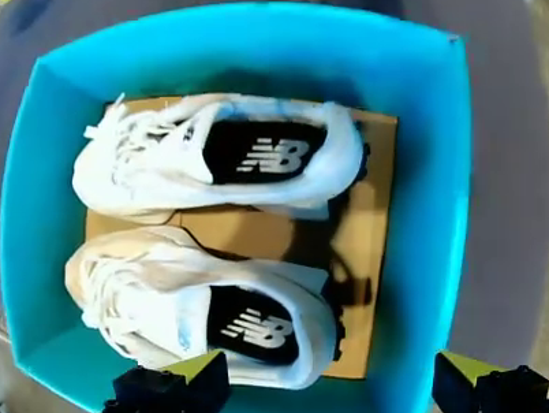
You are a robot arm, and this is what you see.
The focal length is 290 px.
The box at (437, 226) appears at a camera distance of 0.15 meters.
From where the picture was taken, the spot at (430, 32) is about 0.14 meters away.
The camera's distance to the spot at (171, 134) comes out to 0.19 meters.
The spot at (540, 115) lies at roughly 0.25 meters from the camera.
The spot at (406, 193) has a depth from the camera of 0.22 meters.
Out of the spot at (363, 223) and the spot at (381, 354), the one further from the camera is the spot at (363, 223).
